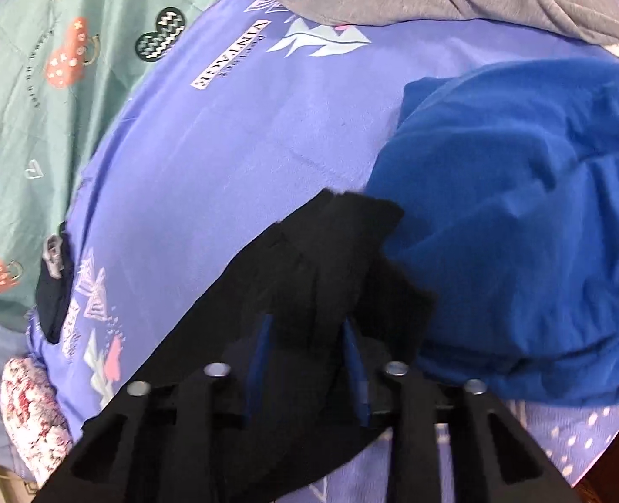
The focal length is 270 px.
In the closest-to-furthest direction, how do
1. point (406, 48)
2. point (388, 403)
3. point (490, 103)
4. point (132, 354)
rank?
point (388, 403) → point (490, 103) → point (406, 48) → point (132, 354)

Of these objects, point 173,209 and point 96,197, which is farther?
point 96,197

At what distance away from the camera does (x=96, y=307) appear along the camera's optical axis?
32.0 cm

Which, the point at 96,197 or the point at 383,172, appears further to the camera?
the point at 96,197

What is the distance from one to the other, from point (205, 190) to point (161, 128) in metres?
0.181

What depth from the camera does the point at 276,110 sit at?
0.252 m

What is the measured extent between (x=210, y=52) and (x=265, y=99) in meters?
0.209

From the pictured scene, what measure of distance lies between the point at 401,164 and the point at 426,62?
0.166 metres

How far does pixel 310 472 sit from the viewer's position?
0.123 meters

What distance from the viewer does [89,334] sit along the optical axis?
12.58 inches

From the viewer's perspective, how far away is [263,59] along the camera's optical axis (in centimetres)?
28.2

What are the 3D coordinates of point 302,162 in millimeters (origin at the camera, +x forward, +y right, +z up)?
(220, -6, 76)

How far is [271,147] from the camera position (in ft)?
0.791

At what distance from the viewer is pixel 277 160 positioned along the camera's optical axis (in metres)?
0.234

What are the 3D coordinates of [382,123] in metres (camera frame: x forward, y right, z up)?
(0.195, 0.059, 0.104)

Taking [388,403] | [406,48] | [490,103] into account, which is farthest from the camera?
[406,48]

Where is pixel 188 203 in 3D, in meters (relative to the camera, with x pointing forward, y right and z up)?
(0.269, -0.132, 0.053)

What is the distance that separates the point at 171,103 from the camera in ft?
1.104

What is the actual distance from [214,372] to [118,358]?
0.326m

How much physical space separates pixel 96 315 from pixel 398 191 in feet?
1.466

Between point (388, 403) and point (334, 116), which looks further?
point (334, 116)

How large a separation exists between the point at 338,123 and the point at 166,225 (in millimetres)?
216

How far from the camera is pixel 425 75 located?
0.615ft
